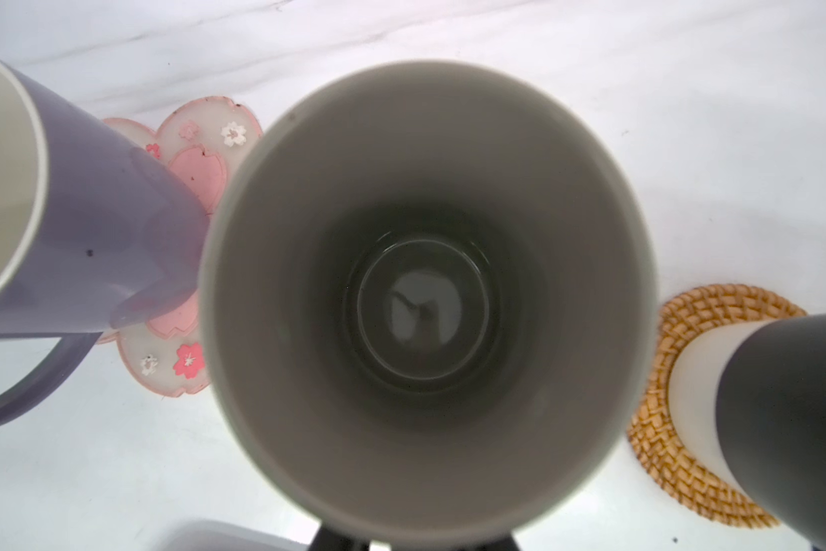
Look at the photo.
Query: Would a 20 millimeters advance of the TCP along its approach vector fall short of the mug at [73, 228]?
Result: Yep.
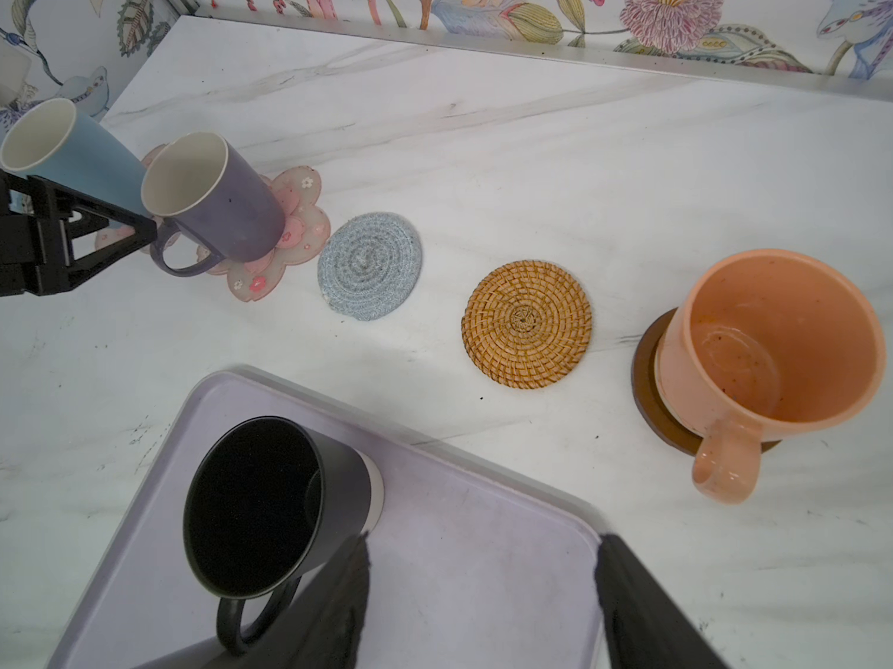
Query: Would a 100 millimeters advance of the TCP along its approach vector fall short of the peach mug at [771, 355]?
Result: Yep.
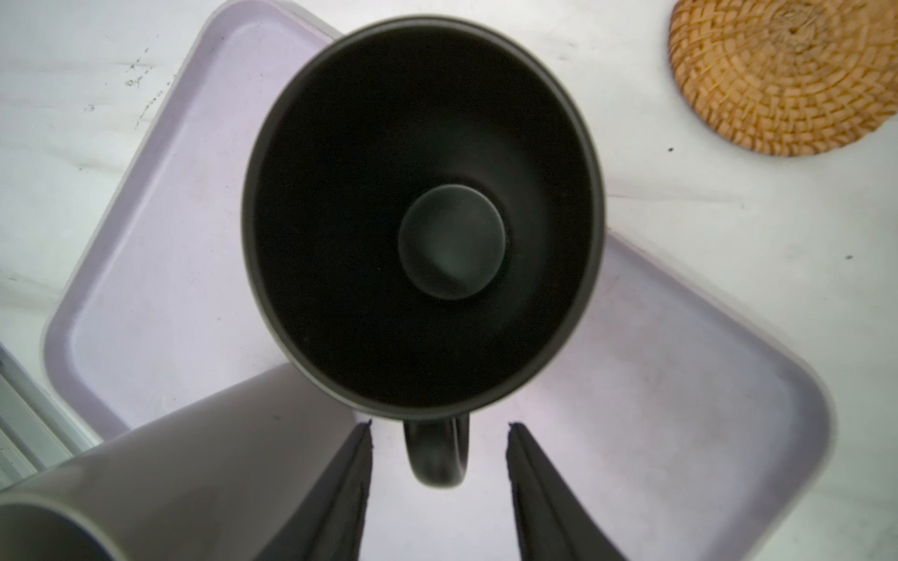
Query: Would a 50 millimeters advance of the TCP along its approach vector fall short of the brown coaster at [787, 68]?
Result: Yep.
